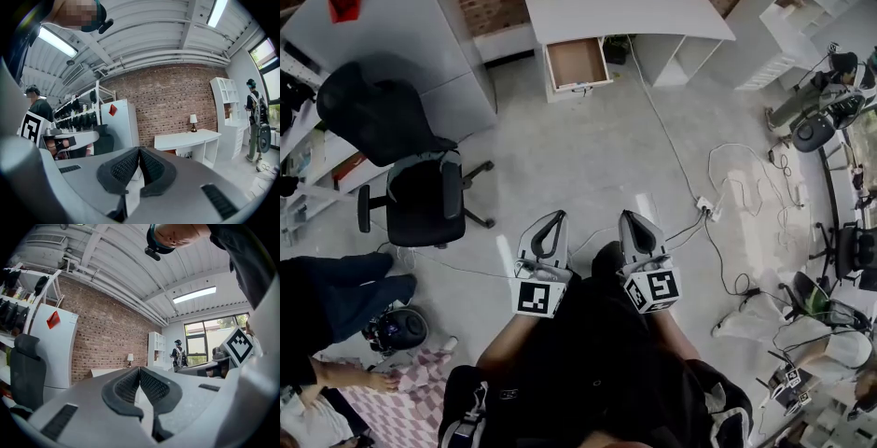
Not the pixel distance, the real one: how far is the desk at (186, 140) from point (87, 119)?
a. 176 centimetres
b. 296 centimetres
Answer:
a
Taking point (85, 94) as the closer one, how much farther is point (144, 142)?
a. 64 centimetres
b. 38 centimetres
Answer:
b
Which of point (190, 147) and the desk at (186, 140) is at the greater distance from the camera?
a. point (190, 147)
b. the desk at (186, 140)
Answer:
a
Under 70 centimetres from the camera, point (122, 77)?
a. Yes
b. No
Answer:
b
Point (87, 119) further away than point (185, 71)?
a. Yes
b. No
Answer:
b
how about point (190, 151), is it farther than 70 centimetres from the camera
a. Yes
b. No
Answer:
a
Tell me how far it is between point (190, 151) and point (144, 142).
a. 386 centimetres
b. 711 centimetres
c. 209 centimetres
d. 114 centimetres
Answer:
d
